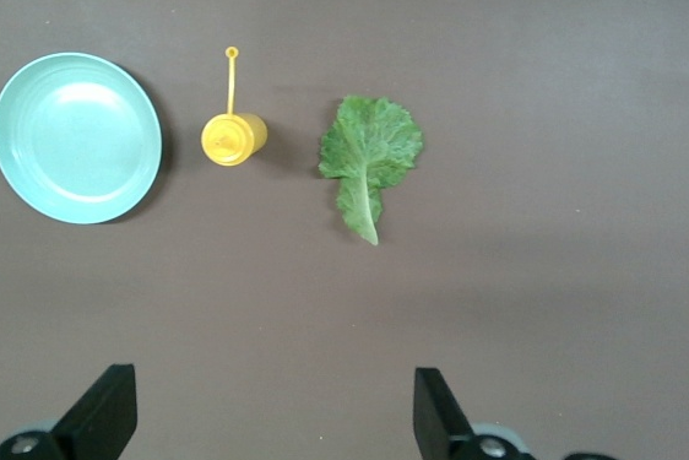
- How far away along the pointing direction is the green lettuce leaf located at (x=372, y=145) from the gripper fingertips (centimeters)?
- That'd be 40.2 cm.
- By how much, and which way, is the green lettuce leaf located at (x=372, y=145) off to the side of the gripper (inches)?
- Roughly 3.4 in right for the green lettuce leaf located at (x=372, y=145).
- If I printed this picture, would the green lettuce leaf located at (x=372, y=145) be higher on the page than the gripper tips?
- Yes.
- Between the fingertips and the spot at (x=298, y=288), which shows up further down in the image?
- In the image, the fingertips appear further down.
